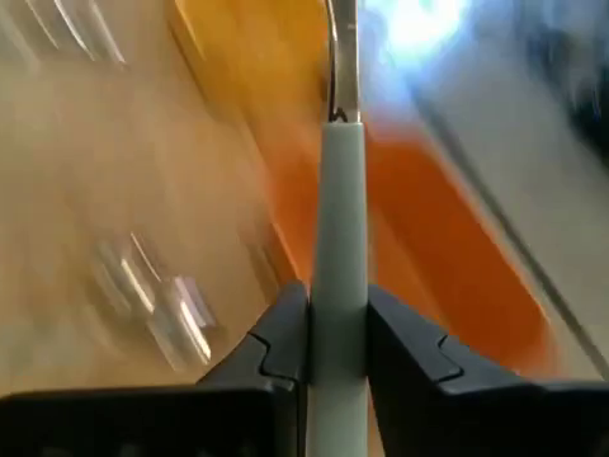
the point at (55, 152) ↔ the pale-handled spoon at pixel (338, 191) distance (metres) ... 0.298
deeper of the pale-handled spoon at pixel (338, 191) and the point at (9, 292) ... point at (9, 292)
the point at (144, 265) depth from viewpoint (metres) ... 0.285
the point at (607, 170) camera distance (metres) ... 2.308
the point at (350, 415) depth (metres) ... 0.085
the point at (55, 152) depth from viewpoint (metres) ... 0.310
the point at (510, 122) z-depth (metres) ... 2.260
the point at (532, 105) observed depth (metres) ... 2.446
